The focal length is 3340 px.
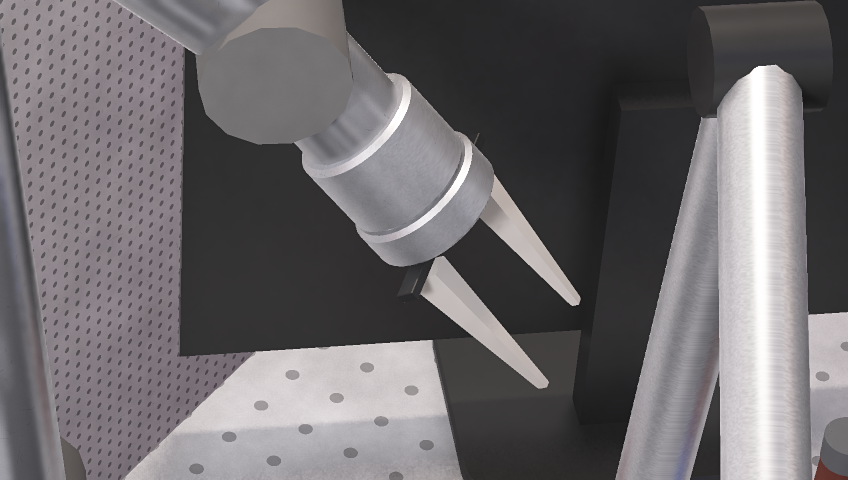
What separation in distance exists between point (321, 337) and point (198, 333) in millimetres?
79

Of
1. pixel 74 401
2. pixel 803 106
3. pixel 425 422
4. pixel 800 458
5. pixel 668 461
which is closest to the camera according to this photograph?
pixel 800 458

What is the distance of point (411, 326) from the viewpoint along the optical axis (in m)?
2.133

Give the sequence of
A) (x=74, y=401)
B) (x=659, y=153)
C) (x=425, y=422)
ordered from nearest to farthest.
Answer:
(x=659, y=153) → (x=425, y=422) → (x=74, y=401)

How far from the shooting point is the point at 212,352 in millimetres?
2121

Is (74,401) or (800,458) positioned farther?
(74,401)

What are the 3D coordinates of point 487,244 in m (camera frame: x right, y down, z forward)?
(0.040, 0.003, 2.094)

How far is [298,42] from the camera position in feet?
5.487

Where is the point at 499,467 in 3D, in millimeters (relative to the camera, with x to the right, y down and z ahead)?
(49, 146, 2149)

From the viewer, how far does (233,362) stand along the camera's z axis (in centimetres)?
283.1

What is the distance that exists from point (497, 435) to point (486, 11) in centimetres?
33.3

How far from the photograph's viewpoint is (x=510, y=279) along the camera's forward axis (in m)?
2.118

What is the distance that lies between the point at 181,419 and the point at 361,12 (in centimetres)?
90.1

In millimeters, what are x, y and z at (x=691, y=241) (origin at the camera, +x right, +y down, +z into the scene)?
(139, 1, 1741)

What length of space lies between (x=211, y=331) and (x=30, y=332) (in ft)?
1.108

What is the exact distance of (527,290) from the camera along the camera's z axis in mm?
2127

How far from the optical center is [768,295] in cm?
155.6

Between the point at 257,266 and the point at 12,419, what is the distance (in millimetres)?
306

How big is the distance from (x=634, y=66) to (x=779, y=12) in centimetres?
38.0

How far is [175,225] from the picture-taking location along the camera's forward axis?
262.7cm

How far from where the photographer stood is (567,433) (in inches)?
85.65

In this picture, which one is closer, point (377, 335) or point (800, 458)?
point (800, 458)
